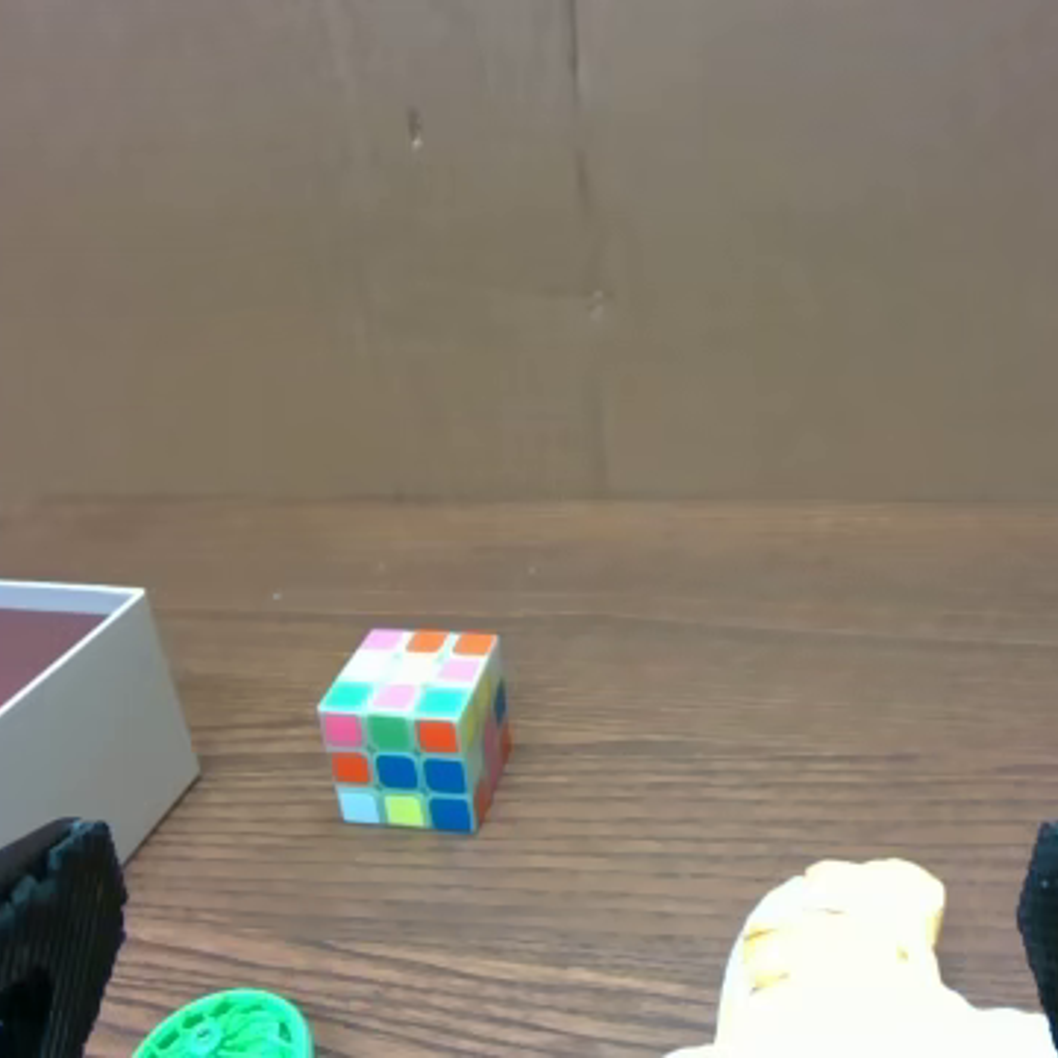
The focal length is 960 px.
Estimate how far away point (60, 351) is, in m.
0.67
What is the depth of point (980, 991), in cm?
28.8
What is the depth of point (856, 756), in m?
0.39
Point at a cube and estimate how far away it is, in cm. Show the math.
Location: (412, 706)
Edges: (414, 633), (414, 827)
Span in the image = 827 - 633 = 194 px
True span ≈ 7.5 cm
Distance = focal length * true span / span in the image = 960 * 7.5 / 194 = 37.1 cm
